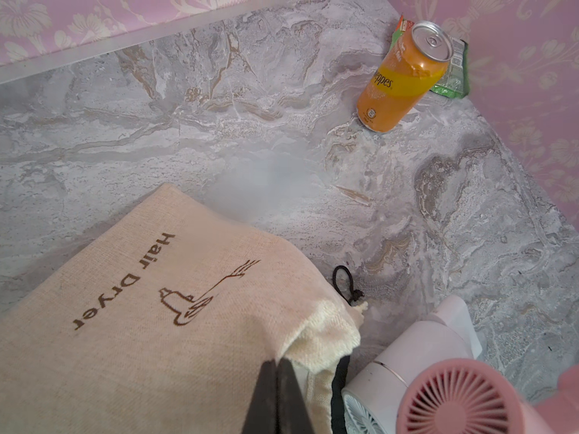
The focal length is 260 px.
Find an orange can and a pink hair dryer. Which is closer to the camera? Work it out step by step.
Orange can: at (414, 64), depth ≈ 28.2 cm
Pink hair dryer: at (465, 418), depth ≈ 12.4 cm
Comparison: 12.4 < 28.2
Answer: pink hair dryer
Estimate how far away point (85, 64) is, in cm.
30.2
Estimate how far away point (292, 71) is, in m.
0.378
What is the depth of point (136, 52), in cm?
32.3
